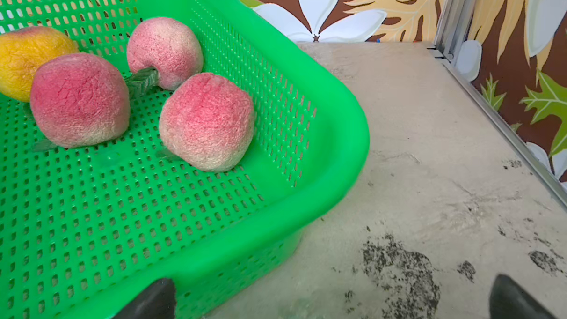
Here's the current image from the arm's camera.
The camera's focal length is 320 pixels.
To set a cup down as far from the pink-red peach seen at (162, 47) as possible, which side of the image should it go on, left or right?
right
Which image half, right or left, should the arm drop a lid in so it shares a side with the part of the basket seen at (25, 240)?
left
